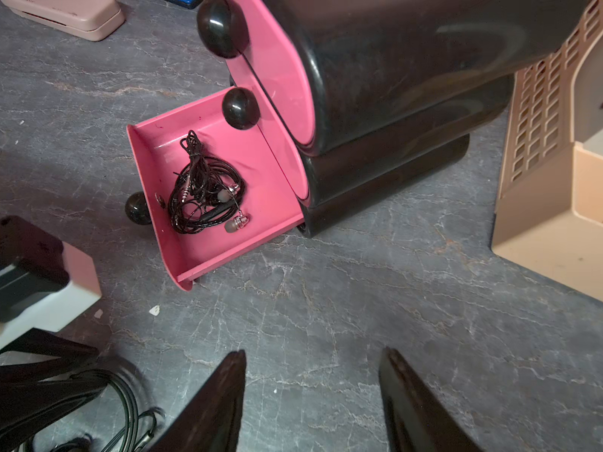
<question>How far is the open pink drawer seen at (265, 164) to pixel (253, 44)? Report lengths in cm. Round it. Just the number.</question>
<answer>14</answer>
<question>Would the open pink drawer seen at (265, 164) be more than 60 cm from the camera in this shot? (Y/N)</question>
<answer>N</answer>
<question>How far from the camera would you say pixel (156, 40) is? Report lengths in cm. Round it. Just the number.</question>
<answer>39</answer>
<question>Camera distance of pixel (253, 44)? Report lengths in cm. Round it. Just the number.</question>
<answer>15</answer>
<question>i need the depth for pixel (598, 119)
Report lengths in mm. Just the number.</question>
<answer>197</answer>
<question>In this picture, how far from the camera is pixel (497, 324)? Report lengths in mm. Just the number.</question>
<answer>238</answer>
